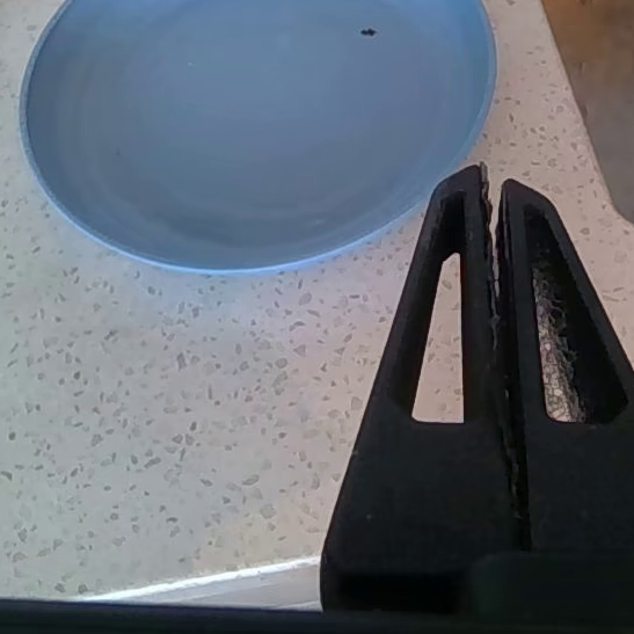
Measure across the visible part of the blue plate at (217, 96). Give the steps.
Actual span: about 19.9 cm
Endpoints: (21, 129), (494, 50)
Apparent span = sqrt((494 - 21)^2 + (129 - 50)^2) = 480 px
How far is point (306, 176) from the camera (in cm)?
32.3
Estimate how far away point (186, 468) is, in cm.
26.7
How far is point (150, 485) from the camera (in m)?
0.264
